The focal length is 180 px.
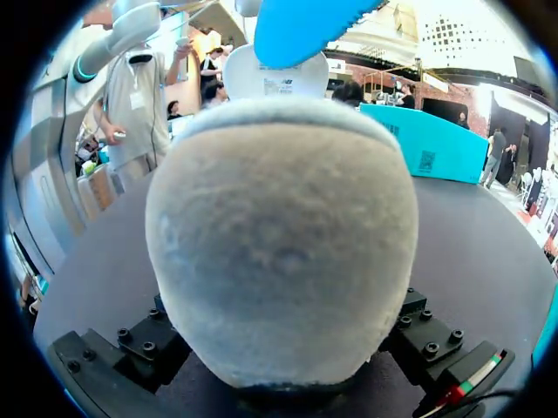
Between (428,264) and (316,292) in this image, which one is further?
(428,264)

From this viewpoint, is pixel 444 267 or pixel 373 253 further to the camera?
pixel 444 267

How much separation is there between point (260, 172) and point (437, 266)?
189 millimetres

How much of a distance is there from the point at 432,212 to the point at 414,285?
0.15m

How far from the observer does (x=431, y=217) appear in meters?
0.20

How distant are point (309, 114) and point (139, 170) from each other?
1028 millimetres

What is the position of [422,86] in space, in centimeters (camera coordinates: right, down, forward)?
(434.6, -423.0, 376.2)

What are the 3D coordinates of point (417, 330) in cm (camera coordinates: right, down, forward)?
(4.8, 4.5, 4.7)

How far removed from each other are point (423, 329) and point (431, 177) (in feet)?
1.32

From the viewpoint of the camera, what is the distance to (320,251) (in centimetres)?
3.8

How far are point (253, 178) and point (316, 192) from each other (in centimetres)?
1.3

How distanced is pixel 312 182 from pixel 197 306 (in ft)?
0.14

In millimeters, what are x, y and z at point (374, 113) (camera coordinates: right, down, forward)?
(248, -300, 447)

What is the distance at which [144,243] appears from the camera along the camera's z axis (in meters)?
0.17

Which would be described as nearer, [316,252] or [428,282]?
[316,252]

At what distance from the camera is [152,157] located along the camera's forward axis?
2.152ft

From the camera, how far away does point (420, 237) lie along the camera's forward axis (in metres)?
0.17

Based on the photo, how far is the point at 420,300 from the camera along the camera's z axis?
0.202 ft

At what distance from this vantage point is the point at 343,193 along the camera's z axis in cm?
3.9

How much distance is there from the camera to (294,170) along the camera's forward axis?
0.04 meters

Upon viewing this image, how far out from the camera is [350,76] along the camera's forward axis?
4580 millimetres
